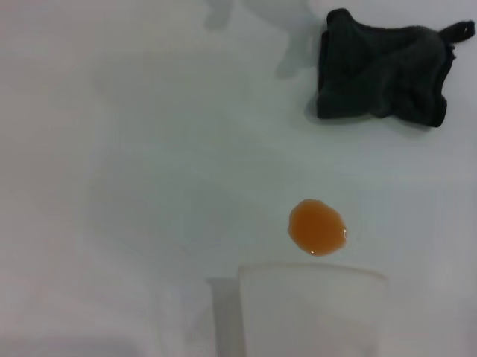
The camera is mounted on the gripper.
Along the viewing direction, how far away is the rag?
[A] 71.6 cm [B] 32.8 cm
[B] 32.8 cm
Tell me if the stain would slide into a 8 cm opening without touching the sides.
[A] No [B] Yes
[B] Yes
